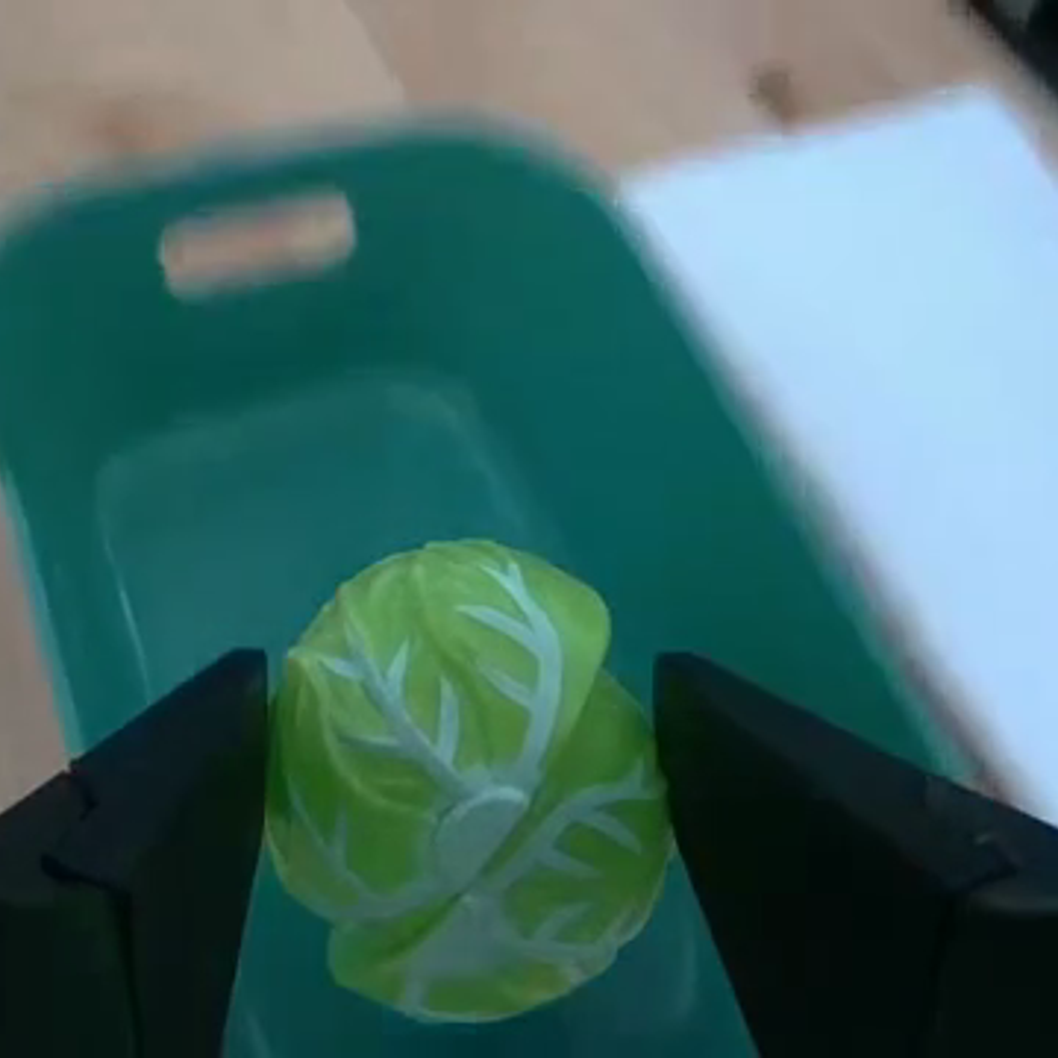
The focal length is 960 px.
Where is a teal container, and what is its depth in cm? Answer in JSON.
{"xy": [451, 386], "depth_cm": 18.7}
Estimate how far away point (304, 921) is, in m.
0.15
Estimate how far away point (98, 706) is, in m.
0.16
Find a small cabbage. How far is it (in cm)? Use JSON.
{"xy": [462, 794], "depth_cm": 9.6}
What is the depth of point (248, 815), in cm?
9.1
